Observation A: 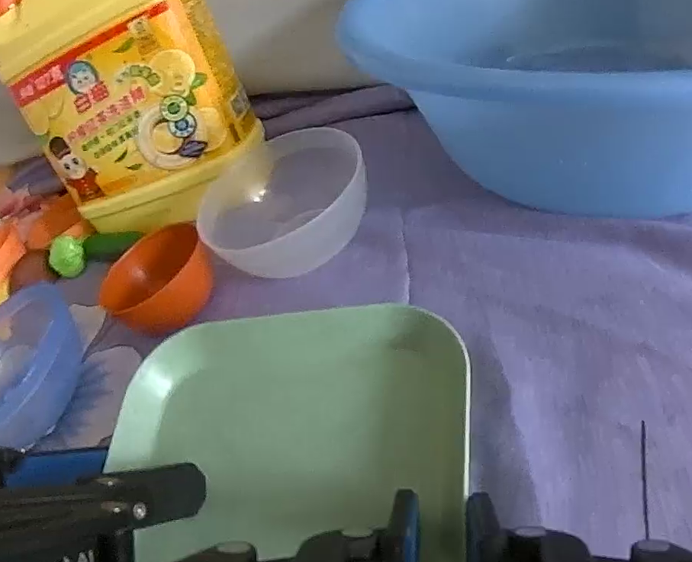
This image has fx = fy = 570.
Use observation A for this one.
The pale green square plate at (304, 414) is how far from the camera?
Approx. 7.4 inches.
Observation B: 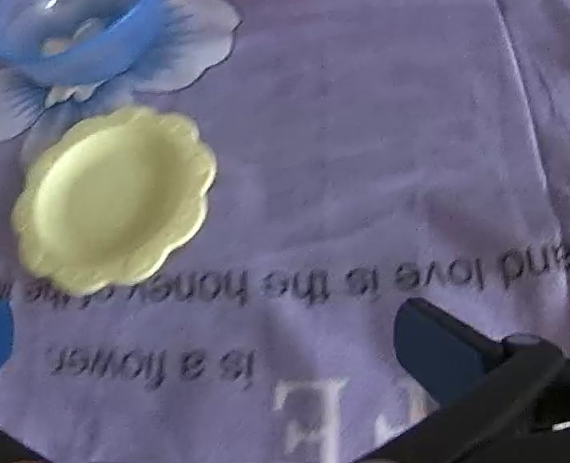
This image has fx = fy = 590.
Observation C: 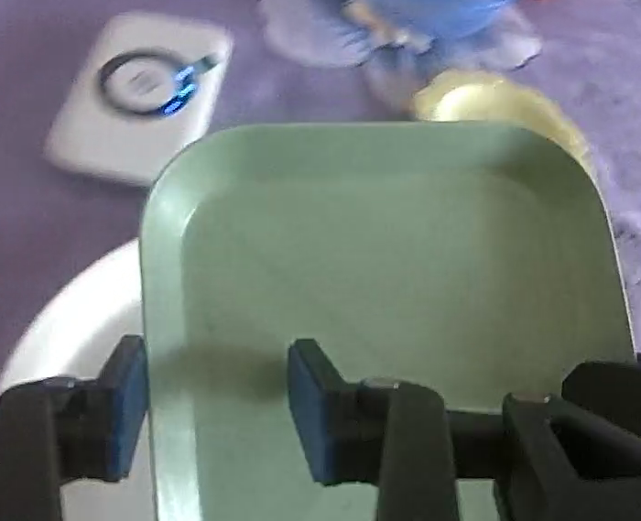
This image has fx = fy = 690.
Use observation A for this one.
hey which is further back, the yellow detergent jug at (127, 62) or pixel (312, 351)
The yellow detergent jug at (127, 62).
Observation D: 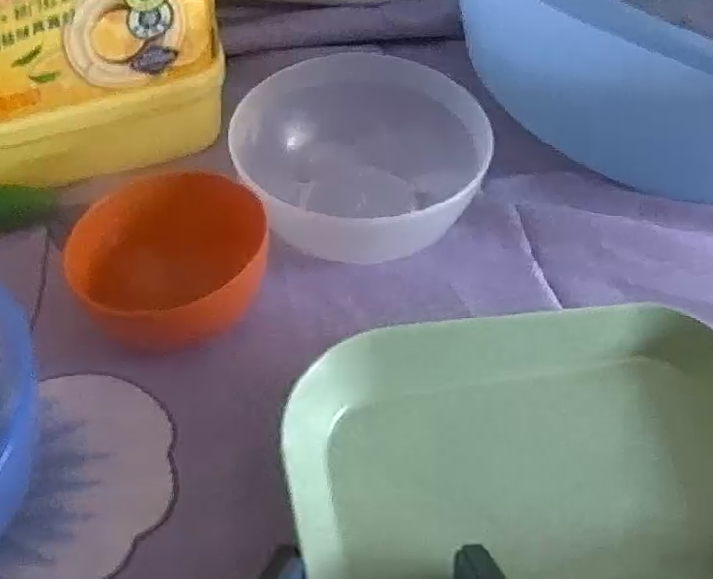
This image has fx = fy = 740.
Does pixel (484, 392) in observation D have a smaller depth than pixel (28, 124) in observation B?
Yes.
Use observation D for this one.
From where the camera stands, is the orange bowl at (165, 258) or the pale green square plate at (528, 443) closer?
The pale green square plate.
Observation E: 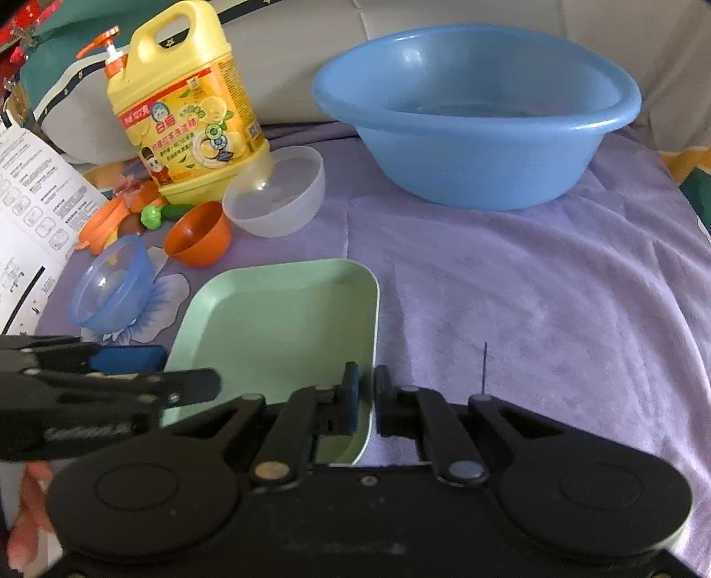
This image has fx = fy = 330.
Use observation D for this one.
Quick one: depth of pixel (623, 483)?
Approx. 7.1 inches.
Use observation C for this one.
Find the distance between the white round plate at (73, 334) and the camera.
Approx. 8.6 inches.
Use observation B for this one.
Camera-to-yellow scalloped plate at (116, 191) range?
Approx. 10.5 inches.
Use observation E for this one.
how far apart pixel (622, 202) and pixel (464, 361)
Approx. 8.1 inches.
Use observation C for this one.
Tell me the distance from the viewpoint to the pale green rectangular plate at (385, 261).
Approx. 7.5 inches.
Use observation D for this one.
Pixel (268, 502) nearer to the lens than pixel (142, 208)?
Yes.
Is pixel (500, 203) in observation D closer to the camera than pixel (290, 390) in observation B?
No.
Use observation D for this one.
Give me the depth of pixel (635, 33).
Approx. 8.4 inches.
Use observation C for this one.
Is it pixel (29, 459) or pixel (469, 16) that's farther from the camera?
Pixel (469, 16).
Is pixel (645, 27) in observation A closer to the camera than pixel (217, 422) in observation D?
No.
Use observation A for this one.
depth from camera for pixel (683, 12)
Approx. 12.1 inches.
